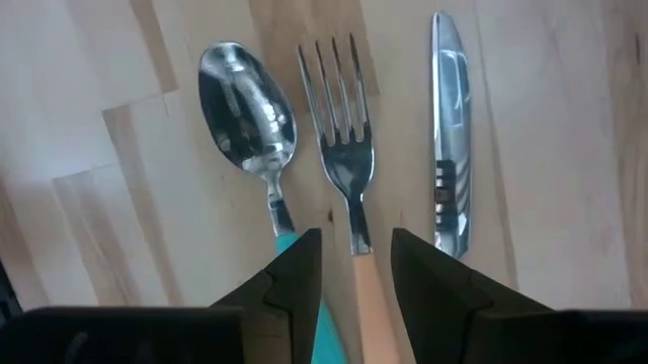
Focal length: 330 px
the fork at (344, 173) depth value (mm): 147
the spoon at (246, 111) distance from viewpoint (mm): 137
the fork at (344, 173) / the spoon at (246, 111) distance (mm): 49
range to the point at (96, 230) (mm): 175
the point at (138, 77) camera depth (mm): 156
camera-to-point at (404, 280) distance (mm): 91
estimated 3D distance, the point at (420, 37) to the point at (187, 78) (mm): 105
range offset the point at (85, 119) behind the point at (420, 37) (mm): 29
